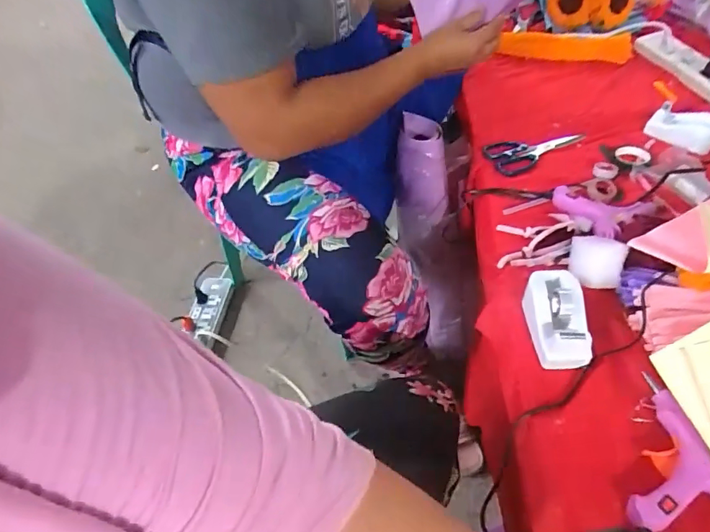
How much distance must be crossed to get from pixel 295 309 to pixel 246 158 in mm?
520

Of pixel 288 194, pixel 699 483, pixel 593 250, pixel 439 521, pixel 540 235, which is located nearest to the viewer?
pixel 439 521

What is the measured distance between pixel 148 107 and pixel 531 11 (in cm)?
85.6

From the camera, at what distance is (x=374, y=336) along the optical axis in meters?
0.636

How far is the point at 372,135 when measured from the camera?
2.376ft

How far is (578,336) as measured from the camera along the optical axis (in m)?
0.457

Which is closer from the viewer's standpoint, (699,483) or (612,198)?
(699,483)

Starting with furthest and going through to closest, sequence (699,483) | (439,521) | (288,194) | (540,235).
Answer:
(288,194), (540,235), (699,483), (439,521)

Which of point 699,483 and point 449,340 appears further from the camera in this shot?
point 449,340

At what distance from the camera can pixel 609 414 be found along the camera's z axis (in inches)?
17.13

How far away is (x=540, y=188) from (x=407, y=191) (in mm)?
217

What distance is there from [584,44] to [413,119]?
44.4 cm

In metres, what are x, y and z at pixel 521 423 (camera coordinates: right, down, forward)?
(0.159, 0.151, 0.442)

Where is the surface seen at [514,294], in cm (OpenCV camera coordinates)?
(18.7, 3.3, 54.3)

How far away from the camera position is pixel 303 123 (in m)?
0.609

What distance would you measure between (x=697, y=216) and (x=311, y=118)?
46.6 centimetres

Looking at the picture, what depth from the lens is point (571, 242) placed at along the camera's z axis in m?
0.543

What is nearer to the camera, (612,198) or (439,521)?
(439,521)

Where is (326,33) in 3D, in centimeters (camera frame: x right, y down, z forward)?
(-3.7, -31.0, 63.7)

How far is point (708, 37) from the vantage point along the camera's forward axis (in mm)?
1012

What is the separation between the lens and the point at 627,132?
0.748 m

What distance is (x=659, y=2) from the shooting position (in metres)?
0.990

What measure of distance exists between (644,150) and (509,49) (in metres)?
0.373
